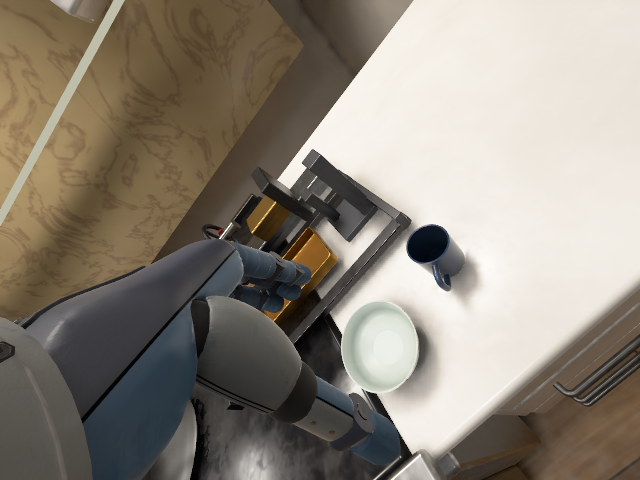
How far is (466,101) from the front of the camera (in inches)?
25.59

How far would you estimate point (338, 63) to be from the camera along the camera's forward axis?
243.4 centimetres

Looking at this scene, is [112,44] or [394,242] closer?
[394,242]

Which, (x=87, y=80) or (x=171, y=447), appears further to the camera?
(x=87, y=80)

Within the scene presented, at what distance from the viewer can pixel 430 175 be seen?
2.067 ft

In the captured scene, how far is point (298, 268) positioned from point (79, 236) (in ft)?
8.002

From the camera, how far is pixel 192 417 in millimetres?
841

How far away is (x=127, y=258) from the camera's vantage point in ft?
6.980

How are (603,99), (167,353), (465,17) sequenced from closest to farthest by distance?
1. (167,353)
2. (603,99)
3. (465,17)

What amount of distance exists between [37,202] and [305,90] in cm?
214.3

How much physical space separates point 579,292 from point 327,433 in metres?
0.454

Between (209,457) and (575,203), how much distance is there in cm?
102.7

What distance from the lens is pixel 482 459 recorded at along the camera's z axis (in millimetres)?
522

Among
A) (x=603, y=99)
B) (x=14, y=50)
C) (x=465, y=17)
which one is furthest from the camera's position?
(x=14, y=50)

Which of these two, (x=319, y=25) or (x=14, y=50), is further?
(x=319, y=25)

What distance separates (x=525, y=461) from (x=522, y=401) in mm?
582

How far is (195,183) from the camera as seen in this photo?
2.041 m

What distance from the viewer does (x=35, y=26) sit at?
1357mm

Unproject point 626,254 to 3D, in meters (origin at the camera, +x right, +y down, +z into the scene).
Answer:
(0.407, 0.019, 0.356)

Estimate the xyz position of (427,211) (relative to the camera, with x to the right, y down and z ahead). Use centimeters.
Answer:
(23.8, -6.3, 59.4)

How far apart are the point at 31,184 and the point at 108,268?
0.732 metres

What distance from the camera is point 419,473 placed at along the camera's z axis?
1.290ft

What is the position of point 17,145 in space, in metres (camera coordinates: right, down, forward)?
(-1.749, -0.546, 1.552)
